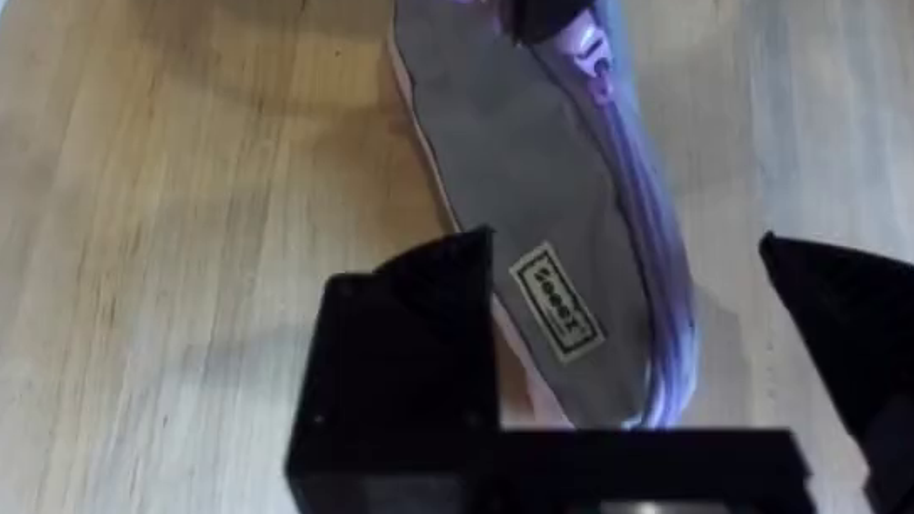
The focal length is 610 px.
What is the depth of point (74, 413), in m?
0.242
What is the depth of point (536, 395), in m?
0.236
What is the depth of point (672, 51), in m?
0.317
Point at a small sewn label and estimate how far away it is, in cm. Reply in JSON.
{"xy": [573, 331], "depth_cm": 21.4}
